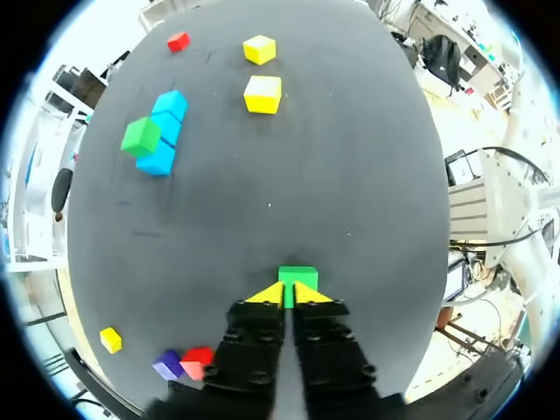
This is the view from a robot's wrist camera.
The spot at x=210, y=88 is at a depth of 7.1 inches.
Relative to the camera, the loose green cube located at x=297, y=276 sits at a depth of 4.9 inches.
The camera is separated from the spot at x=288, y=101 by 7.0 inches.
The spot at x=354, y=200 has a depth from the camera of 6.6 inches.
A string stretched from the spot at x=354, y=200 to the loose green cube located at x=297, y=276 would measure 3.6 inches.
The distance from the camera to the spot at x=232, y=299 is 6.2 inches.
In this image, the depth of the spot at x=136, y=160 is roughly 6.8 inches.
The offset in depth of the spot at x=390, y=72 relative to the spot at x=182, y=334 is 1.4 inches.
